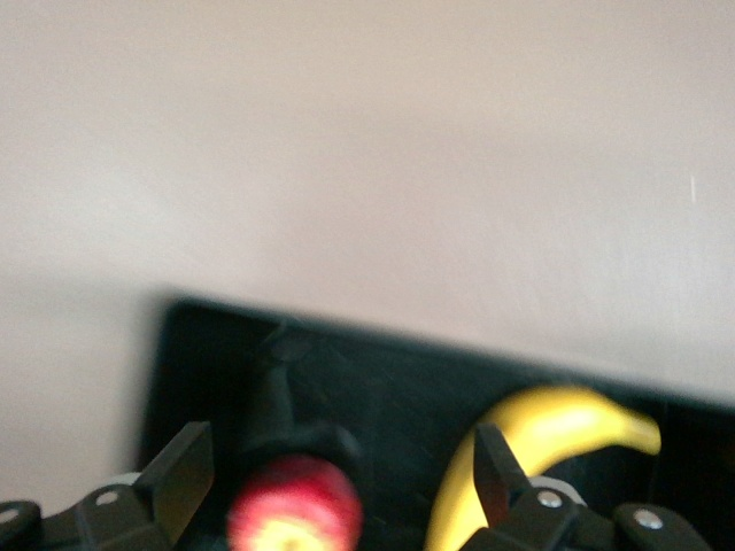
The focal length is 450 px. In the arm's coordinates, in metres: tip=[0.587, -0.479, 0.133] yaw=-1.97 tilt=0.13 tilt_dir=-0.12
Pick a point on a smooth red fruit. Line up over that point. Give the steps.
Smooth red fruit: pixel (300, 504)
Spot straight below the gripper: (363, 380)
Error right in the picture ≈ -0.032 m
Error up in the picture ≈ -0.056 m
Picture right, in the arm's axes = (cos(yaw), sin(yaw)) = (cos(-1.97), sin(-1.97)) = (-0.389, -0.921)
Picture up, in the arm's axes = (-sin(yaw), cos(yaw)) = (0.921, -0.389)
Move = error right × picture right + error up × picture up = -0.032 × (-0.389, -0.921) + (-0.056) × (0.921, -0.389) = (-0.039, 0.051) m
Target = tip + move = (0.587, -0.479) + (-0.039, 0.051) = (0.548, -0.428) m
Distance to move = √((-0.039)² + 0.051²) = 0.064 m
Already lined up (within 0.02 m)? 0.064 ≥ 0.02, so no
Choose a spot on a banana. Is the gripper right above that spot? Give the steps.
Banana: pixel (549, 425)
Spot straight below the gripper: (363, 380)
Error right in the picture ≈ 0.115 m
Error up in the picture ≈ -0.026 m
Picture right, in the arm's axes = (cos(yaw), sin(yaw)) = (cos(-1.97), sin(-1.97)) = (-0.389, -0.921)
Picture up, in the arm's axes = (-sin(yaw), cos(yaw)) = (0.921, -0.389)
Move = error right × picture right + error up × picture up = 0.115 × (-0.389, -0.921) + (-0.026) × (0.921, -0.389) = (-0.069, -0.096) m
Target = tip + move = (0.587, -0.479) + (-0.069, -0.096) = (0.518, -0.575) m
Distance to move = √((-0.069)² + (-0.096)²) = 0.118 m
Lined up (within 0.02 m)? 0.118 ≥ 0.02, so no
